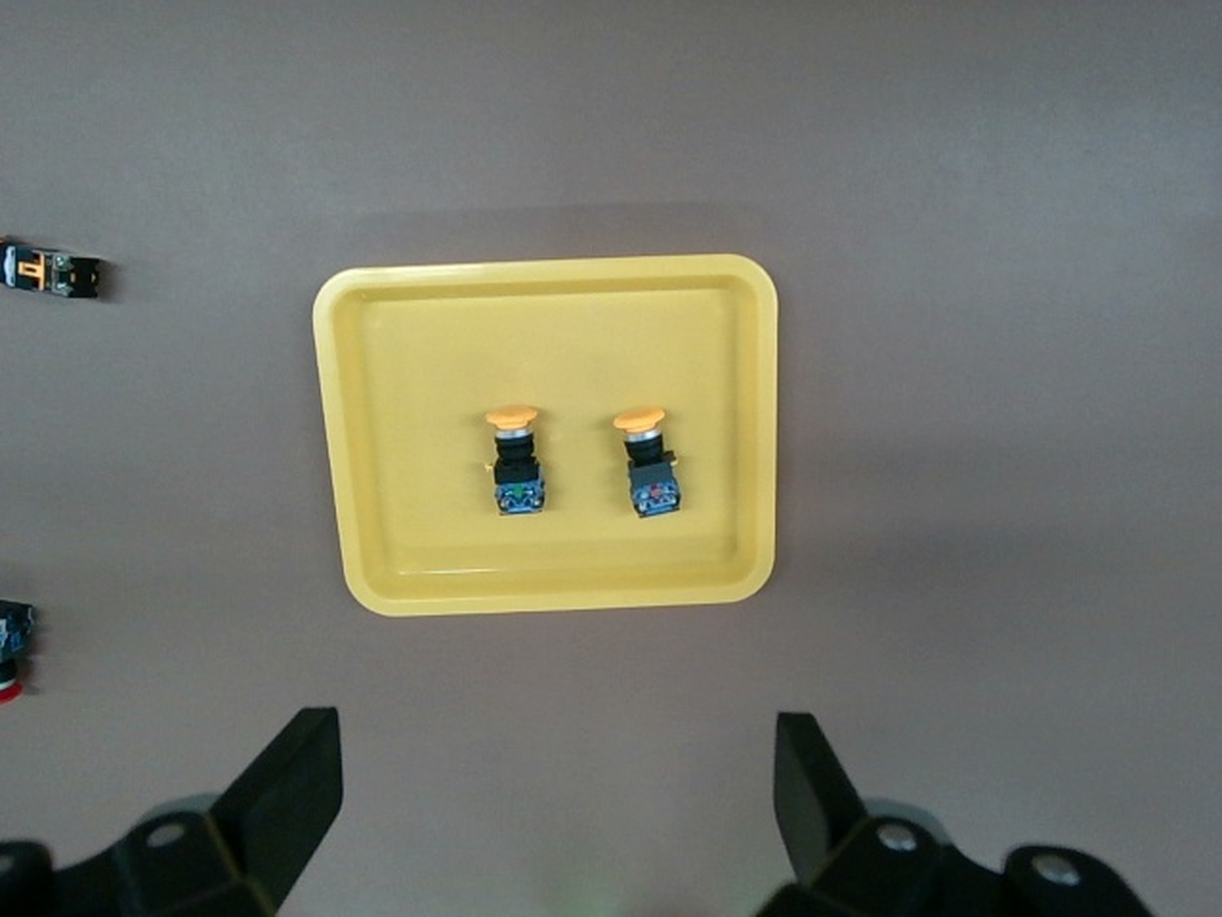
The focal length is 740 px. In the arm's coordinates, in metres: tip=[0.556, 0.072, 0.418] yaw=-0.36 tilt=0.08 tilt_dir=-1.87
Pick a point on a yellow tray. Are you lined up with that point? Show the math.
Yellow tray: pixel (575, 344)
Where the gripper would land: (593, 435)
Error right in the picture ~ -0.012 m
Error up in the picture ~ 0.070 m
Picture right, in the arm's axes = (cos(yaw), sin(yaw)) = (cos(-0.36), sin(-0.36)) = (0.936, -0.352)
Picture up, in the arm's axes = (-sin(yaw), cos(yaw)) = (0.352, 0.936)
Move = error right * picture right + error up * picture up = -0.012 * (0.936, -0.352) + 0.070 * (0.352, 0.936) = (0.013, 0.070) m
Target = tip + move = (0.556, 0.072) + (0.013, 0.070) = (0.569, 0.142) m
Distance to move = sqrt(0.013**2 + 0.070**2) = 0.071 m
Lined up (within 0.02 m)? 0.071 >= 0.02, so no
